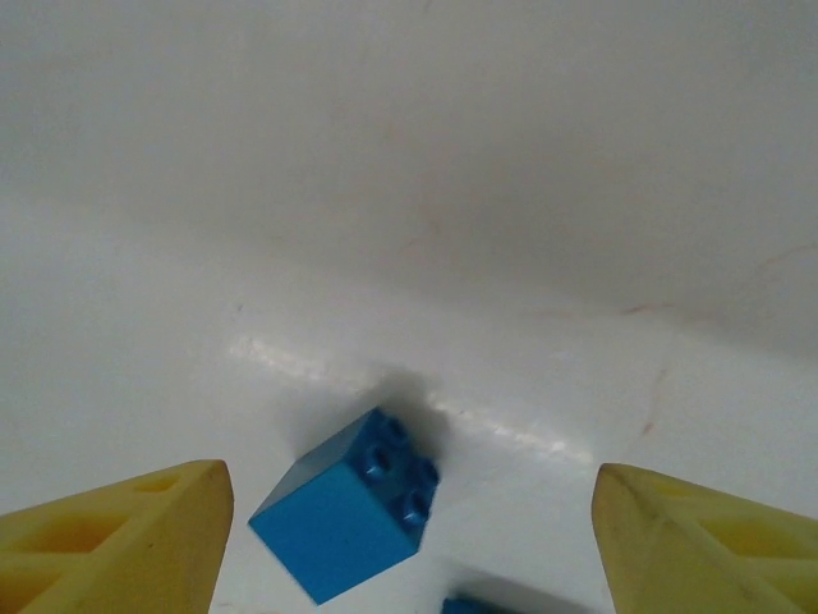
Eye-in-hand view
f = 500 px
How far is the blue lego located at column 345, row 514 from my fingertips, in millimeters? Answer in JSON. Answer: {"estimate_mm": 45}
